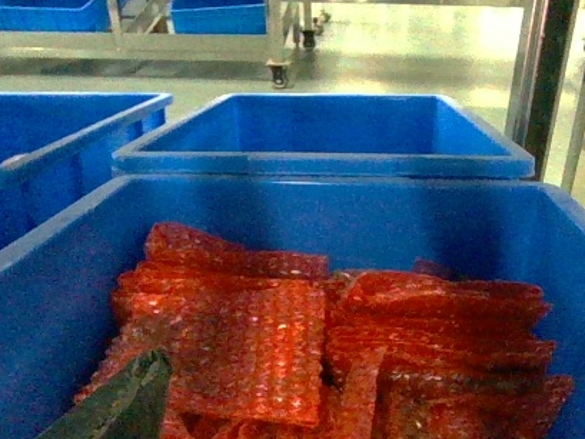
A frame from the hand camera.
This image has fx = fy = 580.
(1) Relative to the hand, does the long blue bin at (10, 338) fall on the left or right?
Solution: Left
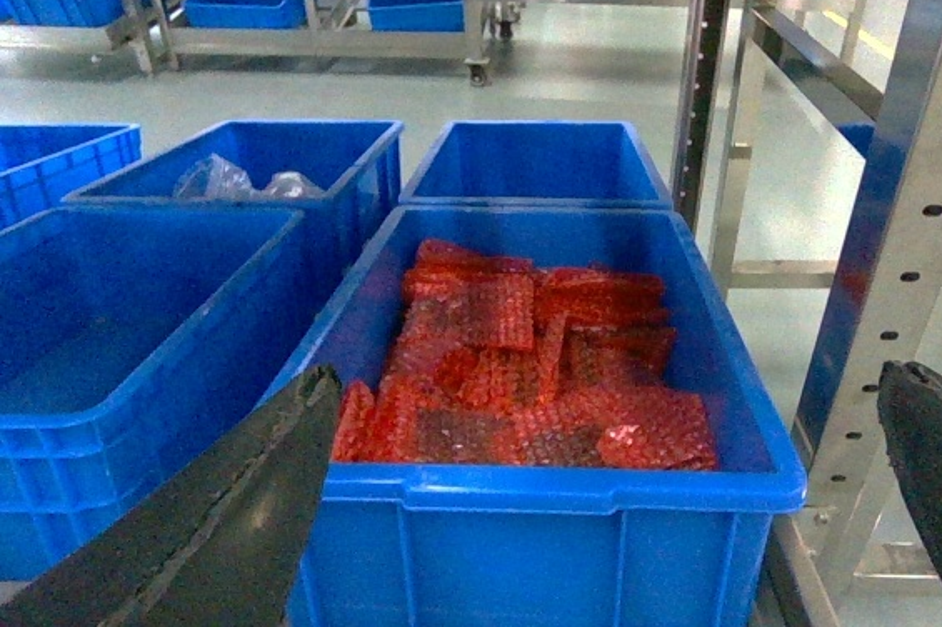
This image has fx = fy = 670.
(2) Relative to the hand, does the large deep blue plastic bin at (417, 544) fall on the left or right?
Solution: Left
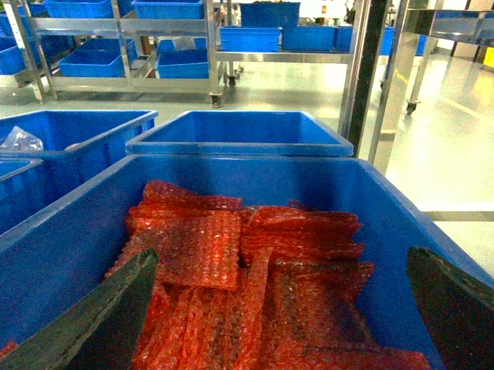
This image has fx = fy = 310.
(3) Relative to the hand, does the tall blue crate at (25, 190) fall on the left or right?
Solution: Left
